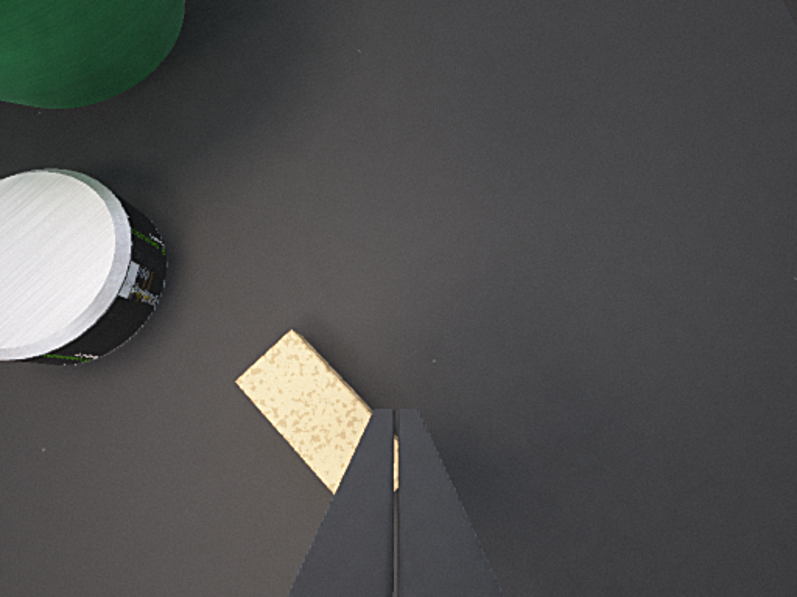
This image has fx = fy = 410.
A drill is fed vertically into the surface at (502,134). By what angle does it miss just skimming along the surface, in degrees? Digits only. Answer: 90
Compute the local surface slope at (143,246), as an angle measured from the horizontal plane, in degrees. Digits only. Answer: 90
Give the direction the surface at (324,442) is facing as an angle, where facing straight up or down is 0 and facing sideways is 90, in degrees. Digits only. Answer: 0
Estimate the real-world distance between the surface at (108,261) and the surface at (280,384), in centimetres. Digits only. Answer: 8.7
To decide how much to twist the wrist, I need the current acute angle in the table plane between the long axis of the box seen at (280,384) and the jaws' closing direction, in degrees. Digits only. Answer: 45
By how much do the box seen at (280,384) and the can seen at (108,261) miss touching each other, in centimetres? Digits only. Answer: 5.8
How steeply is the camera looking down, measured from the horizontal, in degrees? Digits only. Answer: 76
